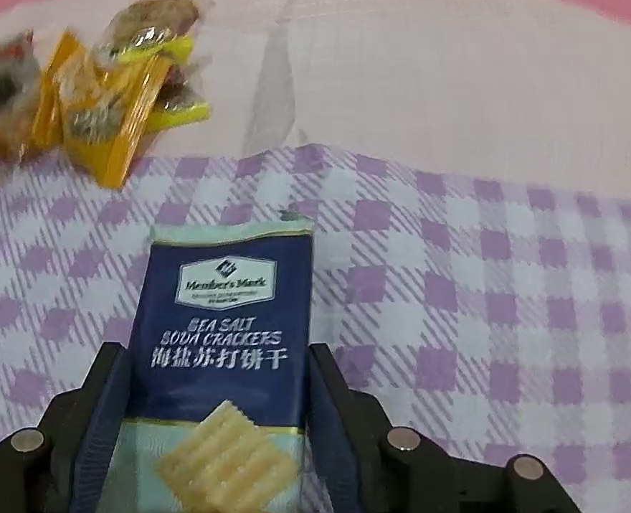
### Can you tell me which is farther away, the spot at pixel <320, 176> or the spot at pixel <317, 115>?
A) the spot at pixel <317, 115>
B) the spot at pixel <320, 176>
A

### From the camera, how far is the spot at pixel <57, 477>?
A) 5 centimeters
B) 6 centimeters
B

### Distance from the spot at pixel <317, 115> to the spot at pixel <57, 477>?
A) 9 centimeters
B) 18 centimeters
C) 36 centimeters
B

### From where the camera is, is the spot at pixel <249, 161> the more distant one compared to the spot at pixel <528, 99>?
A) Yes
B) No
B

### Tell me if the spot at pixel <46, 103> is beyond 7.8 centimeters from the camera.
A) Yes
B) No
A

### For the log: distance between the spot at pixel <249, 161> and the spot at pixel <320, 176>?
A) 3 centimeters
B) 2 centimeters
A

